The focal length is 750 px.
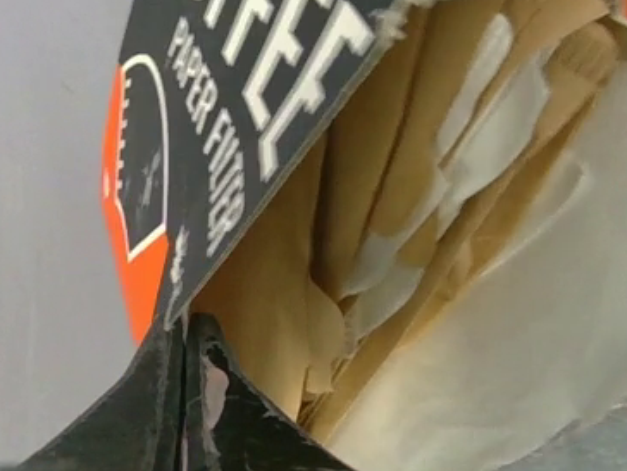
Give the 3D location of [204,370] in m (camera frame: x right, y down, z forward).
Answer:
(-0.016, 0.020, 0.108)

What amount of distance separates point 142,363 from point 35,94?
0.356 m

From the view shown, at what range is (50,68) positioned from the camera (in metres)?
0.431

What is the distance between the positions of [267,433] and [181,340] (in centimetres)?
4.0

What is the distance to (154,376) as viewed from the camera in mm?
103

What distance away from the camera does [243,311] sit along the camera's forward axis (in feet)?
0.498

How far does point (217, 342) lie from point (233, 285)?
31mm

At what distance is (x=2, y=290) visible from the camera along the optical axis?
39.0 centimetres

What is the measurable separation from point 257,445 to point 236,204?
1.68 inches

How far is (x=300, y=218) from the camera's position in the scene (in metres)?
0.157

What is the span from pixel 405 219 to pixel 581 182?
38mm

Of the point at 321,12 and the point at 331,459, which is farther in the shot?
the point at 321,12

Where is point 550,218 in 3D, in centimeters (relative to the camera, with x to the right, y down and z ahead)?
(4.9, -0.4, 16.6)

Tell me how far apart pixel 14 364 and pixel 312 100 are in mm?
344

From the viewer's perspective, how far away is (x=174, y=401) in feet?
0.315

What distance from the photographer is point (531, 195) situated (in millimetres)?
164

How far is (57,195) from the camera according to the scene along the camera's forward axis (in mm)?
424

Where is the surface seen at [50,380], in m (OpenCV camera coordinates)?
(-0.149, 0.082, 0.406)

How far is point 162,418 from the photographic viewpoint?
90 millimetres
